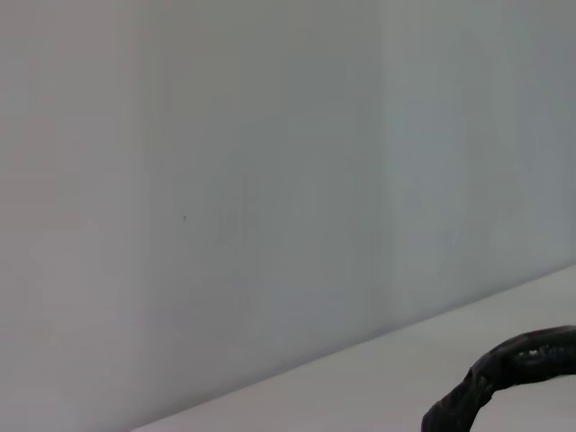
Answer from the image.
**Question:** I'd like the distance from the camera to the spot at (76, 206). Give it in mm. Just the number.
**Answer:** 410

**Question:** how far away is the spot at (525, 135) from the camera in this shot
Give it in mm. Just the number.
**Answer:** 726

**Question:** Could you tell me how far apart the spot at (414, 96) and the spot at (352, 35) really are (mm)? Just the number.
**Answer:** 107

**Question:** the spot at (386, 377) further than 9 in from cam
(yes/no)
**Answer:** Yes.

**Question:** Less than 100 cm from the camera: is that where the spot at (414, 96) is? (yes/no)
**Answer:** Yes.

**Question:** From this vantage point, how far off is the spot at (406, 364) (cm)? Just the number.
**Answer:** 53

